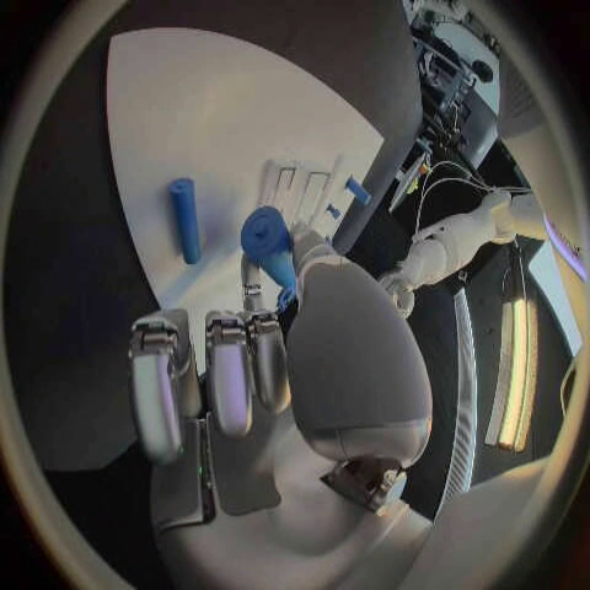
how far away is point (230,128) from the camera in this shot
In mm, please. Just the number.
79
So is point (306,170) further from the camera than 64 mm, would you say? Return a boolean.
True
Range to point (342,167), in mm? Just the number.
205
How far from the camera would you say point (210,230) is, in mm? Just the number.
122
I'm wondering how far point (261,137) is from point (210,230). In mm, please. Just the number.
70
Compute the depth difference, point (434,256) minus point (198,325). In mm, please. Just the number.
90
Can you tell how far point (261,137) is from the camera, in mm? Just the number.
98
